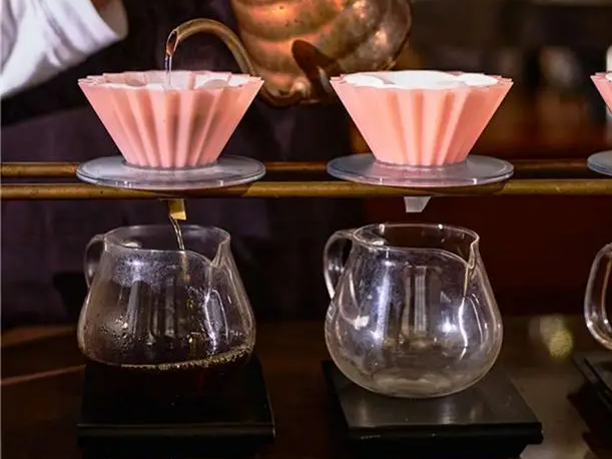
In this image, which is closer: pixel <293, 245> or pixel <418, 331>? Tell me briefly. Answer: From the camera's viewpoint, the closer of pixel <293, 245> and pixel <418, 331> is pixel <418, 331>.
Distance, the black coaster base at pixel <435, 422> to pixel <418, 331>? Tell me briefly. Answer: The black coaster base at pixel <435, 422> and pixel <418, 331> are 0.06 m apart.
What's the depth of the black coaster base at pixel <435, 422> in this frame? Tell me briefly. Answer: The black coaster base at pixel <435, 422> is at a depth of 1.32 m.
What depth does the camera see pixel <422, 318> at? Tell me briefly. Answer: The distance between the lens and pixel <422, 318> is 1.33 m.
